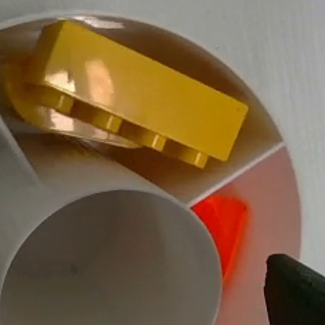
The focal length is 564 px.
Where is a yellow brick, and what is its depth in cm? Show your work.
Position in the image: (133, 94)
Opposite edges: (34, 49), (231, 144)
Apparent size = √((231 − 34)² + (144 − 49)²) = 219 px
Real size ≈ 6.6 cm
Depth = focal length × real size / apparent size = 564 × 6.6 / 219 = 17.0 cm
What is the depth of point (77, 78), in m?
0.155
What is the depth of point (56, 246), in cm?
23.8
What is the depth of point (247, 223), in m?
0.190
